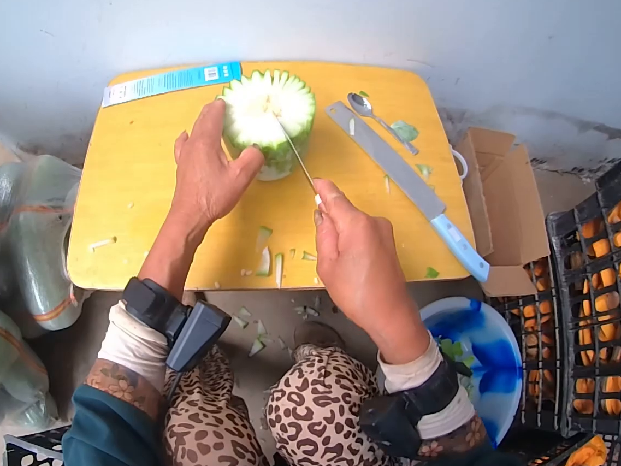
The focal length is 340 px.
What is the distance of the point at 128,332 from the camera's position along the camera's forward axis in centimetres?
24.5

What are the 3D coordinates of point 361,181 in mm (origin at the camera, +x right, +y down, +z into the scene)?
(75, -74, 481)

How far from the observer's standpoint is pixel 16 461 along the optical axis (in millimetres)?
302

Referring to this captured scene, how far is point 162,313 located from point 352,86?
46.9cm

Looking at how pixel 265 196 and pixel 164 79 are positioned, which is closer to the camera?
pixel 265 196

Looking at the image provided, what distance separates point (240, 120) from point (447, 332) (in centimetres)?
66.0

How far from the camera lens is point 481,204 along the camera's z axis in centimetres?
56.8

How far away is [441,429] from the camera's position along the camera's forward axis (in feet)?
0.81

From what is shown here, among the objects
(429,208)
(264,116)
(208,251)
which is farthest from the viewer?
(429,208)

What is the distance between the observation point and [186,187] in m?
0.30

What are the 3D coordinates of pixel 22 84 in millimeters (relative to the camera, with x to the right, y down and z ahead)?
(-592, -334, 464)

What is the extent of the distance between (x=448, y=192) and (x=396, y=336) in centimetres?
32.3

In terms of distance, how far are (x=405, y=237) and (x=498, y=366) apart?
46.8 cm

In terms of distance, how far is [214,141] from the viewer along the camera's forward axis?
303 mm

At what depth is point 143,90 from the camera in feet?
1.58

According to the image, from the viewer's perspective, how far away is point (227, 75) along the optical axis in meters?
0.51

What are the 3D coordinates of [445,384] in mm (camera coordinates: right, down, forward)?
(117, 123, 244)

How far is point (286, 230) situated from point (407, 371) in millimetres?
246

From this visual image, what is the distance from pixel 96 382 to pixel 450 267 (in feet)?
1.49

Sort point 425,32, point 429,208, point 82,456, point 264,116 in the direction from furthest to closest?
point 425,32 > point 429,208 > point 264,116 > point 82,456

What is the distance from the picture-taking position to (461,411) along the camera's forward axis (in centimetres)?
25.1

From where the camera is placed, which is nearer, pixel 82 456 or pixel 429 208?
pixel 82 456

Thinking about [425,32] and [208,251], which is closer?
[208,251]
